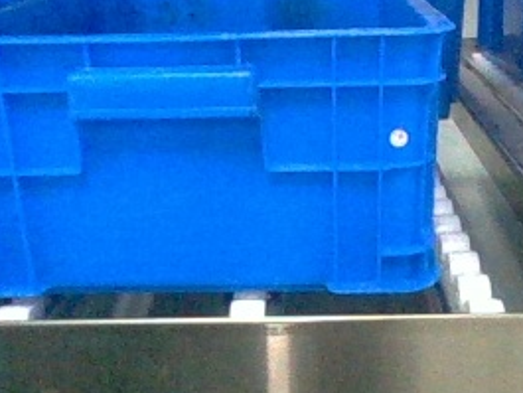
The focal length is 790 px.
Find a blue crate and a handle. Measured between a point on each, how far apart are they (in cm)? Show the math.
Blue crate: pixel (162, 131), depth ≈ 44.8 cm
Handle: pixel (101, 91), depth ≈ 42.7 cm
Gap across the image ≈ 3.5 cm
Depth gap = 44.8 - 42.7 = 2.1 cm
Total distance = √(gap across the image² + depth gap²) = √(3.5² + 2.1²) = 4.1 cm
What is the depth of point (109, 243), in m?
0.483
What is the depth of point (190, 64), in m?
0.435
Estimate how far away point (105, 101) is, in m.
0.429
